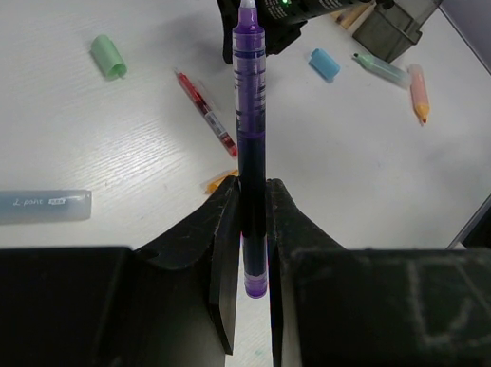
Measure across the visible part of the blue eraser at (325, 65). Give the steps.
Real size ≈ 4.2 cm
Edges: (312, 53), (335, 75)
Size in pixels = √((335 − 312)² + (75 − 53)²) = 32 px
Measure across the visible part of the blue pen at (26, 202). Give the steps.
Real size ≈ 2.6 cm
Edges: (26, 191), (27, 222)
Size in pixels = √((27 − 26)² + (222 − 191)²) = 31 px
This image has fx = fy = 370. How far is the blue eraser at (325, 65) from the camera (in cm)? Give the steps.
Distance = focal length × real size / size in pixels = 370 × 4.2 / 32 = 48.6 cm
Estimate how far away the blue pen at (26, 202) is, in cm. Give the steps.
Distance = focal length × real size / size in pixels = 370 × 2.6 / 31 = 31.0 cm
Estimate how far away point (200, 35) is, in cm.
45.6
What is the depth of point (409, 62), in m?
0.60
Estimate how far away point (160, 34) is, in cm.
43.3
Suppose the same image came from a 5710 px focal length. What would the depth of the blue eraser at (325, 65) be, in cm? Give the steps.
Distance = focal length × real size / size in pixels = 5710 × 4.2 / 32 = 749.4 cm
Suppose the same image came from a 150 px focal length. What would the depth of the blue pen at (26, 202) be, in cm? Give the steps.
Distance = focal length × real size / size in pixels = 150 × 2.6 / 31 = 12.6 cm
